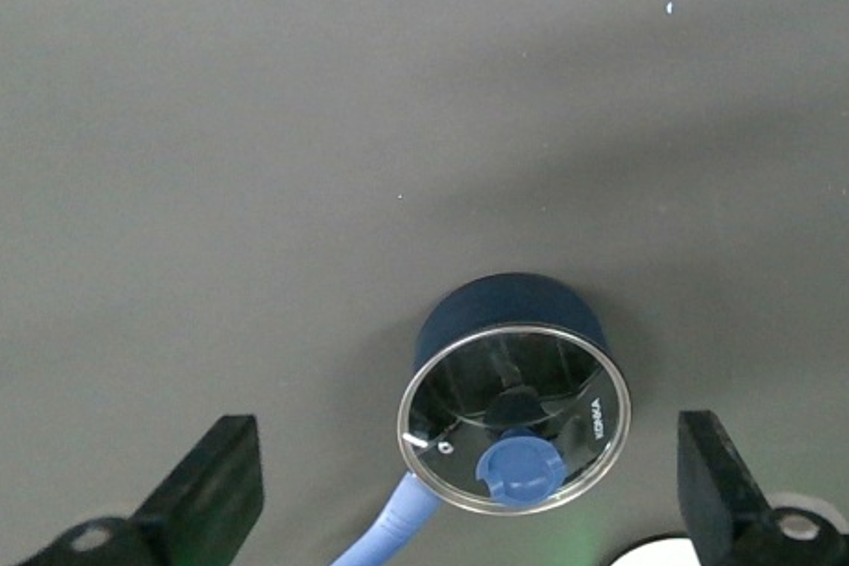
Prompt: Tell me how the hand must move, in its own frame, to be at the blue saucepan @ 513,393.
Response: 0.7 centimeters right; 12.6 centimeters down; 36.7 centimeters forward

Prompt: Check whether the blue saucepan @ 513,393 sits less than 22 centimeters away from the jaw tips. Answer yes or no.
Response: No

